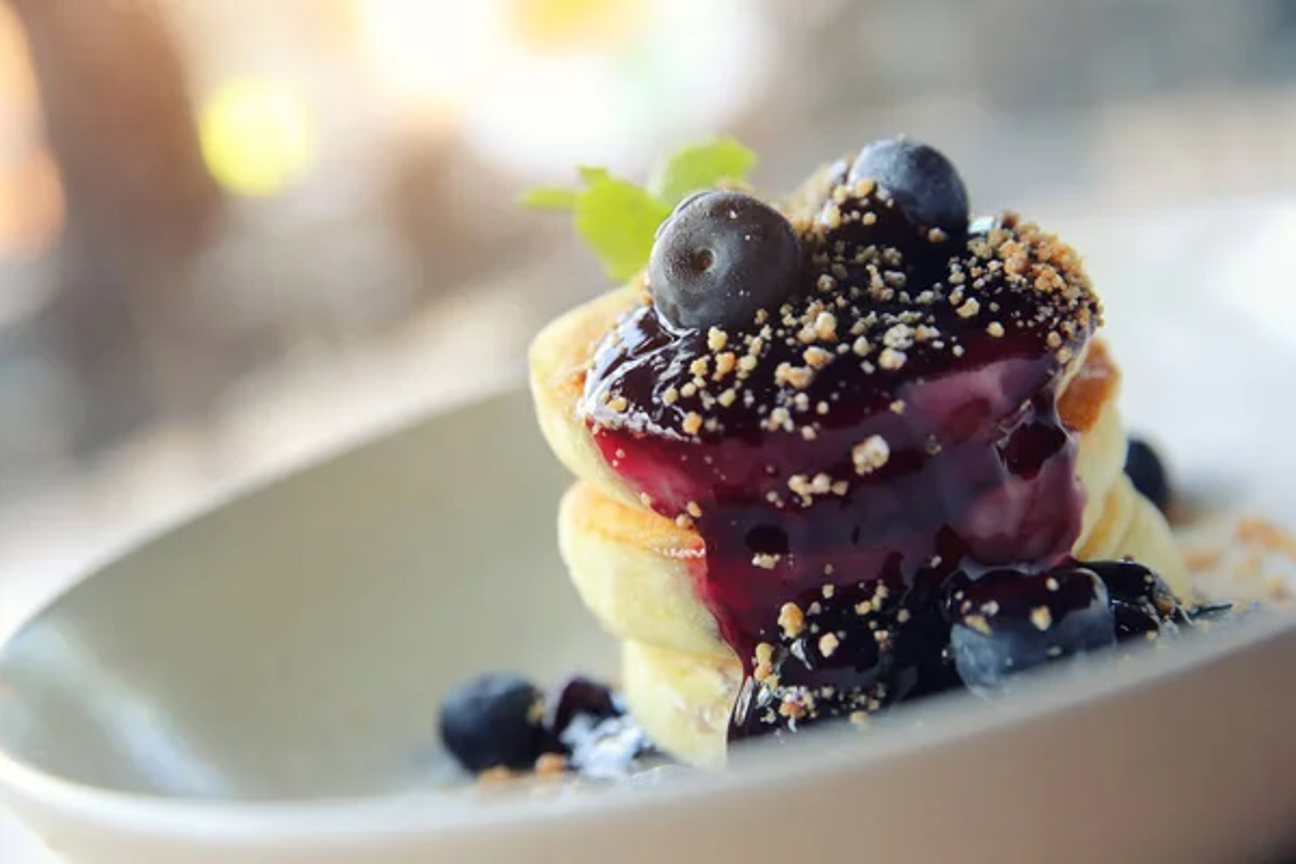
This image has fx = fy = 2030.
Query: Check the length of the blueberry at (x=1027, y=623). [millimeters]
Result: 15
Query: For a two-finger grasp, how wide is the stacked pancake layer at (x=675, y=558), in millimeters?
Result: 65
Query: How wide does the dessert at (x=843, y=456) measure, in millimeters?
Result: 58
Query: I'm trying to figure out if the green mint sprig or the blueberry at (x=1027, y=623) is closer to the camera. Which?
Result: blueberry
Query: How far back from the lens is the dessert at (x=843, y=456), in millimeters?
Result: 200
